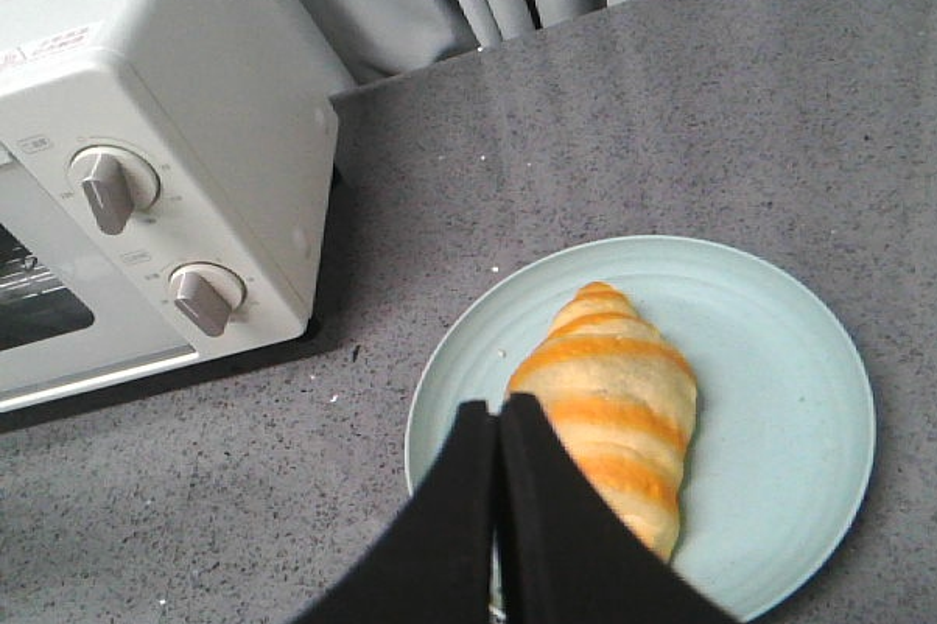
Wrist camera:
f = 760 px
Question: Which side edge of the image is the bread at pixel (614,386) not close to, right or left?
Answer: left

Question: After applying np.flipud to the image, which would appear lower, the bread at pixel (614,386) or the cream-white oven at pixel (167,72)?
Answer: the cream-white oven

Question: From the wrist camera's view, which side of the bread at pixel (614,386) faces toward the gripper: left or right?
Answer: left

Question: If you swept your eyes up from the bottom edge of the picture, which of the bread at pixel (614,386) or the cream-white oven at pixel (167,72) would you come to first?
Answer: the bread

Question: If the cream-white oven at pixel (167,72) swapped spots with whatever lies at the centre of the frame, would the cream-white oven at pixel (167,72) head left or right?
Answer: right

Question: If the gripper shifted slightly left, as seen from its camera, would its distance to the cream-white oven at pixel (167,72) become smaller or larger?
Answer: smaller

